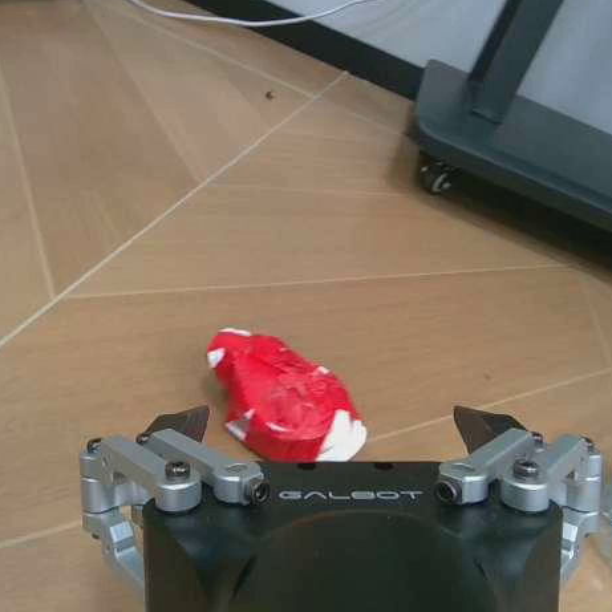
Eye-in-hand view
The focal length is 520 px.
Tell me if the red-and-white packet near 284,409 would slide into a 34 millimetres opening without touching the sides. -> nope
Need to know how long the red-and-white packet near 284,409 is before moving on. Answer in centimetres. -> approx. 8.9 centimetres
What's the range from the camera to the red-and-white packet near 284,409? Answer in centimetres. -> approx. 25.2 centimetres
